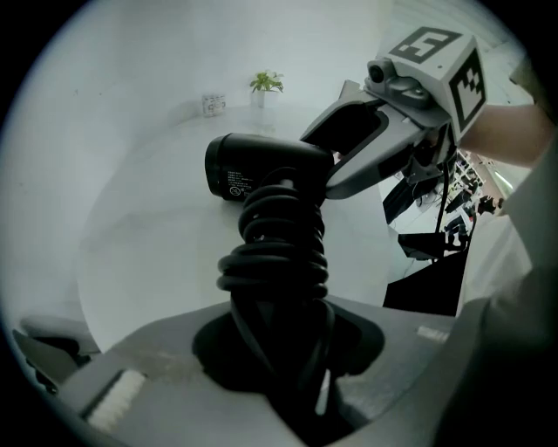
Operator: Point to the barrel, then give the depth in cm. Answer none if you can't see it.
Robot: <257, 166>, 11.9 centimeters
